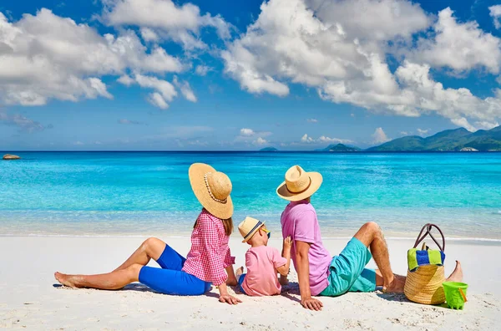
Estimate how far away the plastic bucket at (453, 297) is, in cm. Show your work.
Edges: (455, 281), (455, 309)
True span ≈ 27.9 cm
Span in the image = 309 - 281 = 28 px
Focal length ≈ 410 px
Distance from the camera = focal length * true span / span in the image = 410 * 27.9 / 28 = 408.5 cm
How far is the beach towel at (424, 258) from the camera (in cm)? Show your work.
Edges: (407, 261), (445, 254)
True span ≈ 39.4 cm
Span in the image = sqrt((445 - 407)^2 + (261 - 254)^2) = 39 px
Distance from the camera = focal length * true span / span in the image = 410 * 39.4 / 39 = 414.2 cm
